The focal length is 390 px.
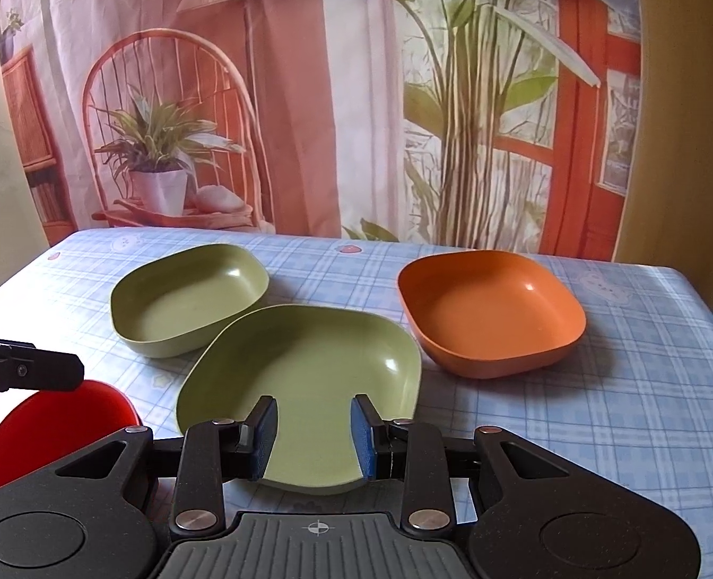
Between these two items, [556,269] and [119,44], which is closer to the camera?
[556,269]

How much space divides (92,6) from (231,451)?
0.79 m

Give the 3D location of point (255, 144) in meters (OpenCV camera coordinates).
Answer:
(-0.143, -0.215, 0.546)

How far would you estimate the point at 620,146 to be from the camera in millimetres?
382

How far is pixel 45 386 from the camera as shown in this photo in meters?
0.10

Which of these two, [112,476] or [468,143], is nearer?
[112,476]

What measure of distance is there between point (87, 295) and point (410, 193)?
43.2 cm

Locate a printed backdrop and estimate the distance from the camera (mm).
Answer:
(279,98), 496 mm

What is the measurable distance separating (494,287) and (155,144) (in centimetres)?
57.4

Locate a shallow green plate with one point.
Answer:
(311, 364)

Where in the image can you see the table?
(624,390)

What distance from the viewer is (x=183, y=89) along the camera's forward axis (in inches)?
20.33

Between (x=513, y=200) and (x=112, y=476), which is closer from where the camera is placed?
(x=112, y=476)

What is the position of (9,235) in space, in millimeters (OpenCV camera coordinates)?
(-1010, -179, 832)

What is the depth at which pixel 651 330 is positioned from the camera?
1.009ft

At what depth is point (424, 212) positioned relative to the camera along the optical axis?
21.03 inches

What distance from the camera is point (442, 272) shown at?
0.36 meters

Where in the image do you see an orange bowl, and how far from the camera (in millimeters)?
(491,306), 346 millimeters

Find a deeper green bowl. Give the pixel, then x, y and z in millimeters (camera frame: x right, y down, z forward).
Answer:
[189,300], at (-163, 10, 368)

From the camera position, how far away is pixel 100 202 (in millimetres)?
715

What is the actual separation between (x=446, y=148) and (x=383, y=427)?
442 millimetres

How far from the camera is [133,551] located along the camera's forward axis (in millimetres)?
41
